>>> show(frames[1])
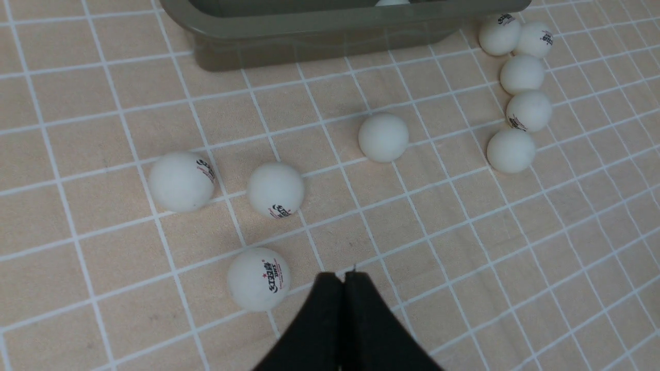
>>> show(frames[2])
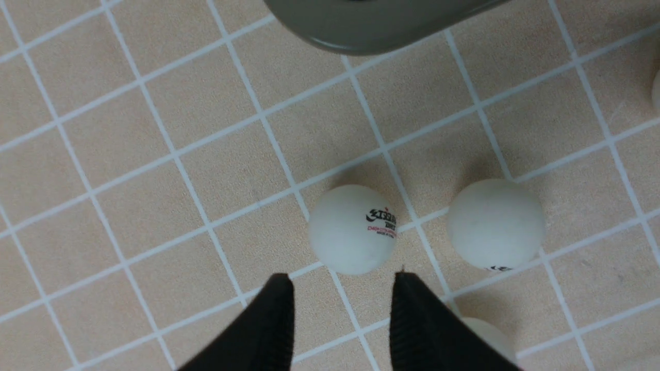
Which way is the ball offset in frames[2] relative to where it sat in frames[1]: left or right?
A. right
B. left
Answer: A.
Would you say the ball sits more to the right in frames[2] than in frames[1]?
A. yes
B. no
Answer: A.
